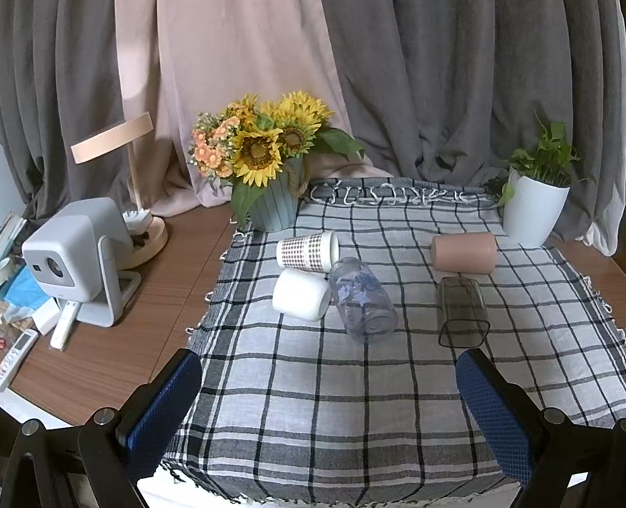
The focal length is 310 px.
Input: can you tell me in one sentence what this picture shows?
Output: a checked cloth is spread over a wooden surface with several cups lying on it, with flowers, a potted plant, a lamp and a white projector-like device around it and curtains behind.
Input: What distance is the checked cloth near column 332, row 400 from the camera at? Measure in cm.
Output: Roughly 33.1 centimetres from the viewpoint.
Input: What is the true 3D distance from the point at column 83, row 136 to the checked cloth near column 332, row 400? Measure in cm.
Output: Approximately 80.6 centimetres.
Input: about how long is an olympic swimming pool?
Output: an olympic swimming pool is 50 metres long.
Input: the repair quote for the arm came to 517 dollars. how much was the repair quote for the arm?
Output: the repair quote was 517 dollars.
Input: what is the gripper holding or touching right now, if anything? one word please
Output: nothing
